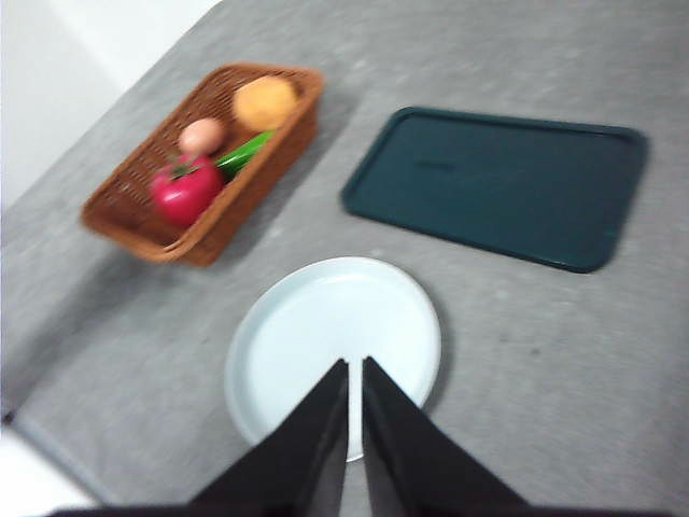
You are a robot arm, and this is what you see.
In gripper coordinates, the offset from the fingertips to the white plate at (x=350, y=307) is 3 millimetres to the left, 129 millimetres down and 288 millimetres forward.
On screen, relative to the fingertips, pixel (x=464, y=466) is lower.
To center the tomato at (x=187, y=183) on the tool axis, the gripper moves 173 millimetres to the left and 41 millimetres down.
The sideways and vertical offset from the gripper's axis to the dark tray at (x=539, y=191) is 170 millimetres to the right and 33 millimetres down.
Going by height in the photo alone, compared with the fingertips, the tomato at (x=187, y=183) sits higher.
